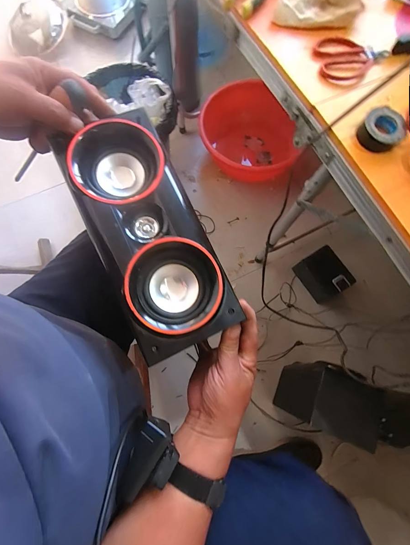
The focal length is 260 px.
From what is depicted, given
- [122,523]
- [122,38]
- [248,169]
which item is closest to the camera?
[122,523]

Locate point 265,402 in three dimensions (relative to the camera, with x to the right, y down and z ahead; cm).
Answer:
(17.5, 38.0, 73.0)

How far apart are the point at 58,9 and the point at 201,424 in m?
1.597

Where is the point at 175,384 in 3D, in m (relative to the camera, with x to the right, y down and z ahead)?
(-0.085, 0.329, 0.726)

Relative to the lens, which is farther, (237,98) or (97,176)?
(237,98)

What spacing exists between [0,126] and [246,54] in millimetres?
375

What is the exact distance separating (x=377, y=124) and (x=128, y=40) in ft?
4.066

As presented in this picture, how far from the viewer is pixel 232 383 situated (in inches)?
10.82

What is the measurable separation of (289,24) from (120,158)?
0.326 meters

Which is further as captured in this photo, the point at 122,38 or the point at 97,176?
the point at 122,38

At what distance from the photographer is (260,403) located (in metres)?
0.733

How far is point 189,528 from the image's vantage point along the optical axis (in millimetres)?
230

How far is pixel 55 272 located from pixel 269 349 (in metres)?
0.621

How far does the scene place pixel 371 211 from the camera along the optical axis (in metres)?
0.341

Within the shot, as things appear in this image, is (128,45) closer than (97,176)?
No

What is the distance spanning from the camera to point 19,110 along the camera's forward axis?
0.893 feet

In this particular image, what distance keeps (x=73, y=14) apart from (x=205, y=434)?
5.152 ft

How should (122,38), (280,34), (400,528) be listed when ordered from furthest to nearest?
(122,38), (400,528), (280,34)

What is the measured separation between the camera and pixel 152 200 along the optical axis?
0.280 m

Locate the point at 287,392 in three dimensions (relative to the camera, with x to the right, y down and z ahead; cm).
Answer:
(23.2, 34.1, 70.8)

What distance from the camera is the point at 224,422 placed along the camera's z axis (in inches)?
10.84

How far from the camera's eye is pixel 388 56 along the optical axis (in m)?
0.374

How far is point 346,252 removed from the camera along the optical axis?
2.782 feet
